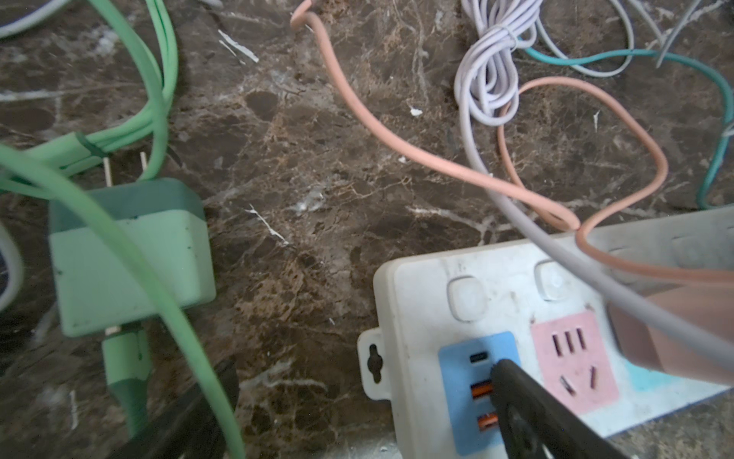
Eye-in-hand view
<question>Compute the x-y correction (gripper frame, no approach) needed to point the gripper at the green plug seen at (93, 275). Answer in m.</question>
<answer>left by 0.087 metres, up by 0.037 metres</answer>
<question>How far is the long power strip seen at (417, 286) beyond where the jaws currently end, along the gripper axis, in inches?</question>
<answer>roughly 0.7 inches</answer>
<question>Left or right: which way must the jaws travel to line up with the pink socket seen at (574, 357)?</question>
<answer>right</answer>
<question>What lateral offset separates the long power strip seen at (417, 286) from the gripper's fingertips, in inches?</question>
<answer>right by 0.8 inches</answer>
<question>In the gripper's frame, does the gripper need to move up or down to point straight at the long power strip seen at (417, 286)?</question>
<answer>up</answer>
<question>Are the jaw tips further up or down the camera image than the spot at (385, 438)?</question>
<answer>up</answer>
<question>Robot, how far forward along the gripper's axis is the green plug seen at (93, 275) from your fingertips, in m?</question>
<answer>roughly 0.008 metres</answer>
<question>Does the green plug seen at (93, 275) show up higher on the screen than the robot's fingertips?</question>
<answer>yes</answer>
